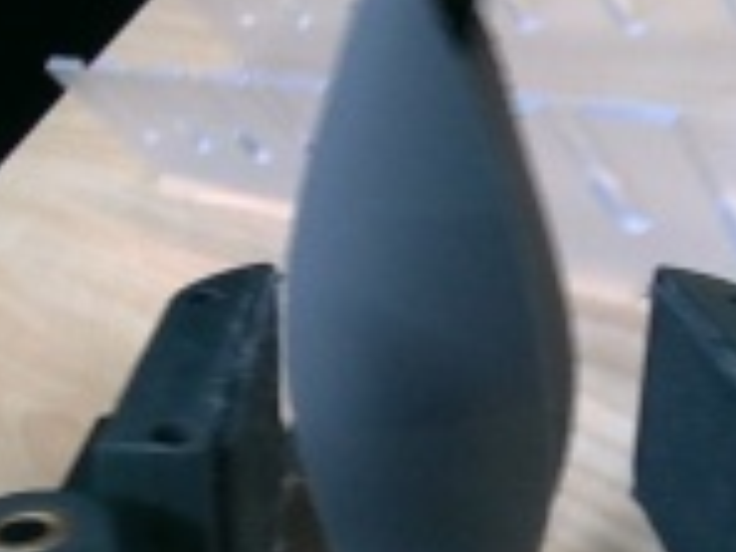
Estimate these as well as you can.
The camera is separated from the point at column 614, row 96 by 0.329 meters.
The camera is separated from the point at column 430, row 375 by 0.094 meters.
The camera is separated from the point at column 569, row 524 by 0.245 meters.
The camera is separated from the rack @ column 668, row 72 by 0.305 meters.
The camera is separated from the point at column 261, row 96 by 0.328 meters.
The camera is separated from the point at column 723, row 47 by 0.283 meters.
